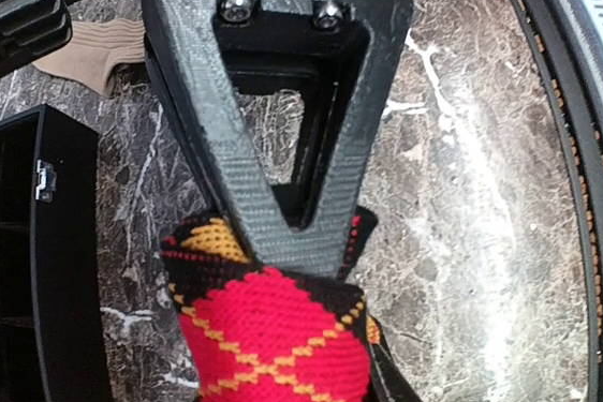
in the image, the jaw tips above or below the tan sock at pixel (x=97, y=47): below
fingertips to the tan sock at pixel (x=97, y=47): 0.372 meters
